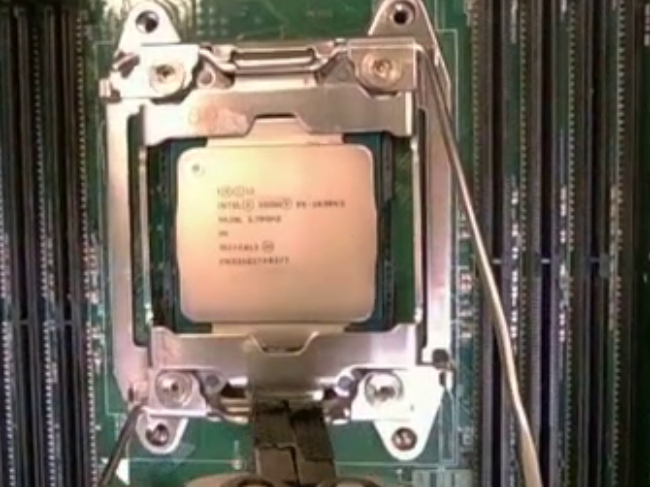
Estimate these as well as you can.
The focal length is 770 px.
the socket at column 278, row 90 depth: 16.5 cm
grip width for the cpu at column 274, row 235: 4.4 cm
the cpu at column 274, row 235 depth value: 16.5 cm
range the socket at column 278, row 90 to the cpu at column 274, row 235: 3.1 cm
